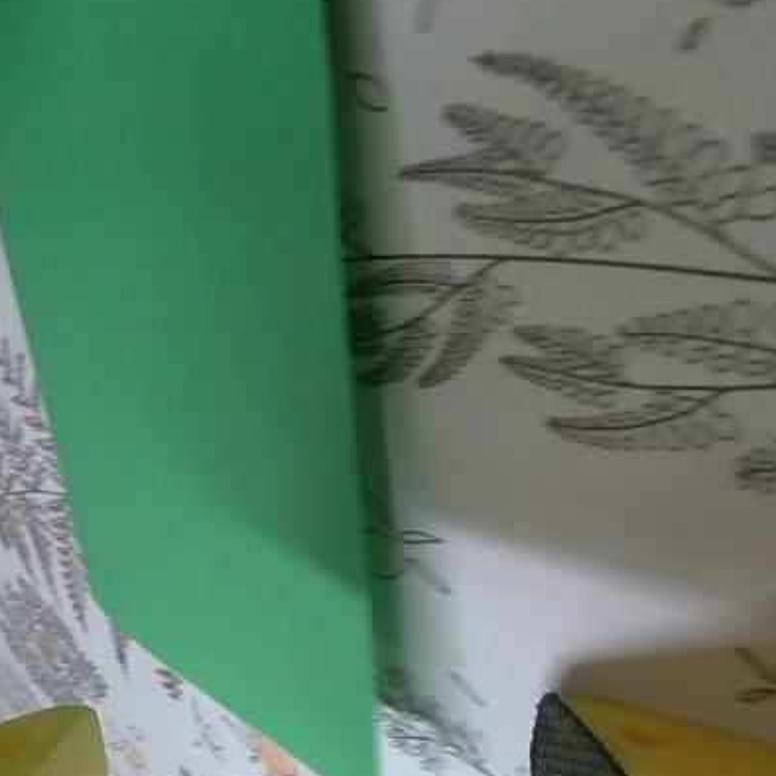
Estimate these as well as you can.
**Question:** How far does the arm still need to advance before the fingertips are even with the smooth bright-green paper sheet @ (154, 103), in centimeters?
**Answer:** 4.0

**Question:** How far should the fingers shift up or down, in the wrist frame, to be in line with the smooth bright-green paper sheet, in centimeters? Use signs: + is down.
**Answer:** -7.0

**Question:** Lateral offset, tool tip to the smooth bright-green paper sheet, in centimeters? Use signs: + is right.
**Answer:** -2.2

